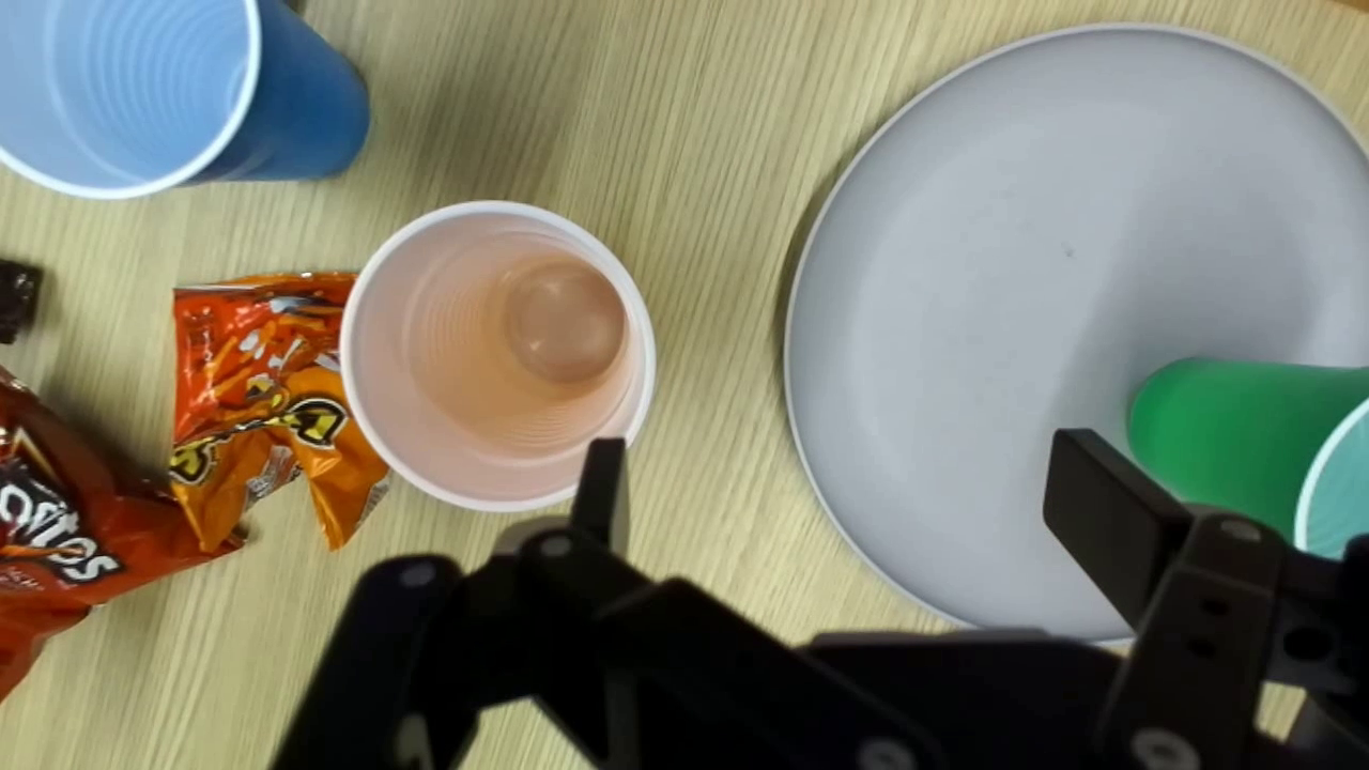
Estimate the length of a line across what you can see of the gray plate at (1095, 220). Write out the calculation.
Actual size ≈ 26.8 cm
Edges: (857, 550), (1278, 66)
Size in the image = √((1278 - 857)² + (550 - 66)²) = 641 px
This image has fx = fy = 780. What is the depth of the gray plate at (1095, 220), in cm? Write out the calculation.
Depth = focal length · actual size / size in the image = 780 · 26.8 / 641 = 32.6 cm
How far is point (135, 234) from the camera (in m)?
0.346
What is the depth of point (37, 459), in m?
0.311
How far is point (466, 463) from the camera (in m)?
0.253
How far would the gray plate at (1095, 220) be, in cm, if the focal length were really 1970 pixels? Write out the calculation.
Depth = focal length · actual size / size in the image = 1970 · 26.8 / 641 = 82.4 cm
